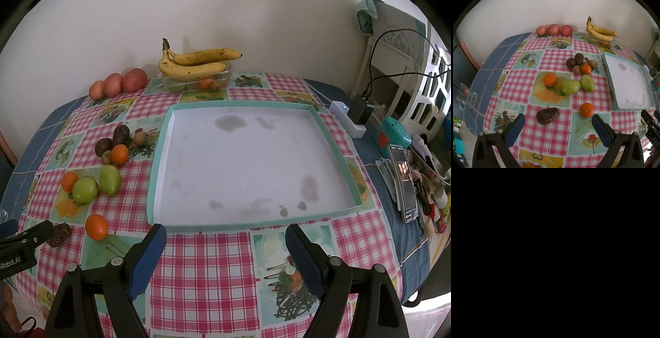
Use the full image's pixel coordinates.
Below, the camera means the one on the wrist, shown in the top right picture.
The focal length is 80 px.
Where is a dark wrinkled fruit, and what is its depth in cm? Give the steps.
Pixel: (547, 115)
Opposite edges: (536, 119), (559, 111)
Size in the image = sqrt((559 - 536)^2 + (119 - 111)^2) = 24 px
Actual size ≈ 5.5 cm
Depth = focal length * actual size / size in the image = 80 * 5.5 / 24 = 18.3 cm
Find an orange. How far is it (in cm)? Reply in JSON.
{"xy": [586, 109], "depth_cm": 17.0}
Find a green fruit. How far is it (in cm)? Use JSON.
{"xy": [570, 86], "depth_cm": 19.4}
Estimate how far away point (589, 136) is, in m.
0.16
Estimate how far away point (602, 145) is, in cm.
14.7
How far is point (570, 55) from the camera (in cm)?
29.2
